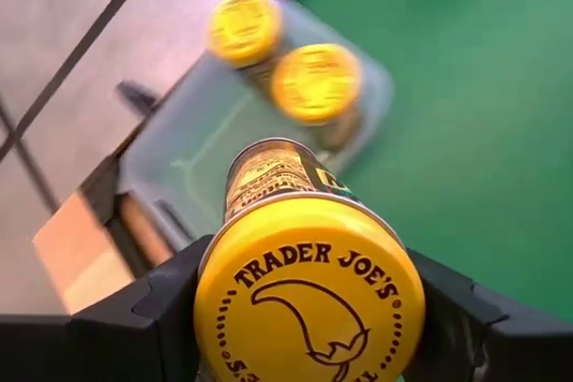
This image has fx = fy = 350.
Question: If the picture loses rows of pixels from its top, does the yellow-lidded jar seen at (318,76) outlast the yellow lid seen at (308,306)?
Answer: no

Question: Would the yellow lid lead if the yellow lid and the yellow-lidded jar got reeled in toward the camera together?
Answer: yes

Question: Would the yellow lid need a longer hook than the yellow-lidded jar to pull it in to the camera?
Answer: no

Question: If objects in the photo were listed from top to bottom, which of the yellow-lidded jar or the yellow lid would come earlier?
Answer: the yellow-lidded jar

